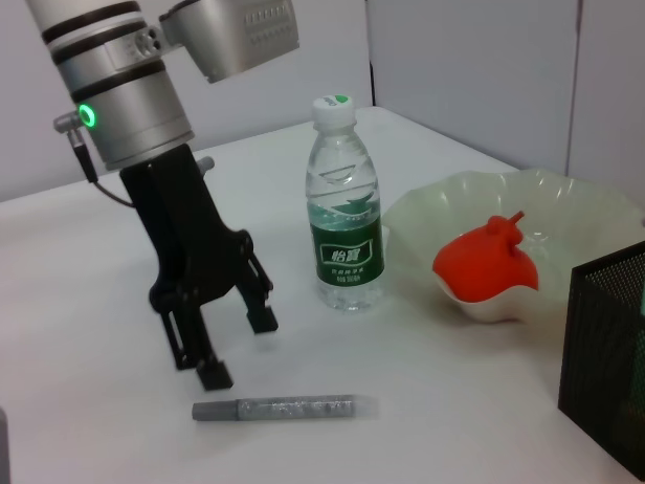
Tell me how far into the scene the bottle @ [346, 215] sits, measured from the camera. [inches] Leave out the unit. 19
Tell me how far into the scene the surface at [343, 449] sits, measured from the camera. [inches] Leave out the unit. 16
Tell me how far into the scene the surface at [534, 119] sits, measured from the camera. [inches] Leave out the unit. 28
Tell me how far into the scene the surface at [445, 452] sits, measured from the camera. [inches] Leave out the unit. 16
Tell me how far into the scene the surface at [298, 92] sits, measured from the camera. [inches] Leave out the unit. 38
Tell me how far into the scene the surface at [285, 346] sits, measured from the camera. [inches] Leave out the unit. 20
